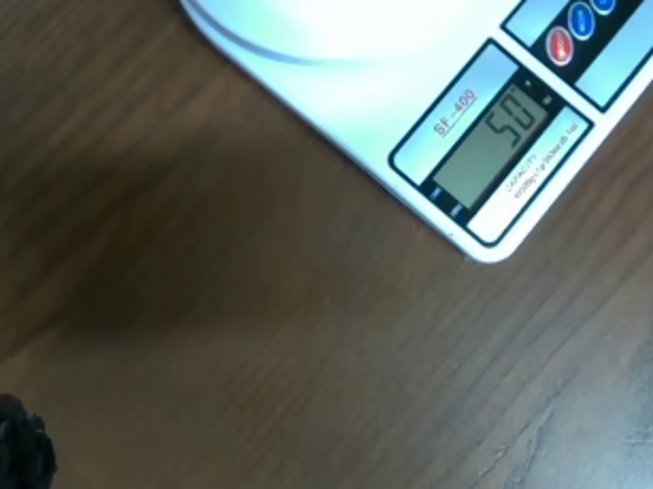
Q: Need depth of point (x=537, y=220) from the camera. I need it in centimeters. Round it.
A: Estimated at 27 cm.
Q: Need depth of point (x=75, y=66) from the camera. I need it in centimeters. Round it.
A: Estimated at 31 cm.
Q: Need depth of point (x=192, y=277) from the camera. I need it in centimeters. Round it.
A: Estimated at 29 cm.
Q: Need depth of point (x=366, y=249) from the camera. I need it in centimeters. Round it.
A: Estimated at 29 cm.
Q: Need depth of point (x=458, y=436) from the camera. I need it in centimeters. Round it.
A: Estimated at 27 cm.
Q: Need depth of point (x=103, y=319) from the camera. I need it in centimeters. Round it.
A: Estimated at 30 cm.
